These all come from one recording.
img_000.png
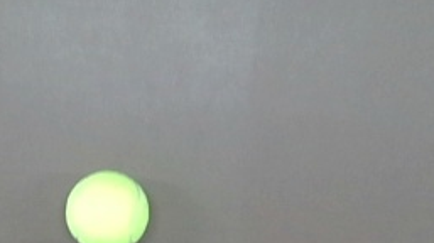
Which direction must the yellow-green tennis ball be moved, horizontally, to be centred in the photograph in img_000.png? right
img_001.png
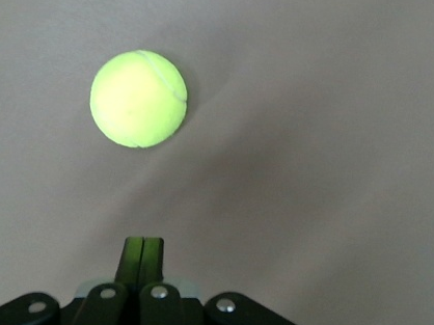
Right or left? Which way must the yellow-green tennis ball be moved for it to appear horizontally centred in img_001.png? right
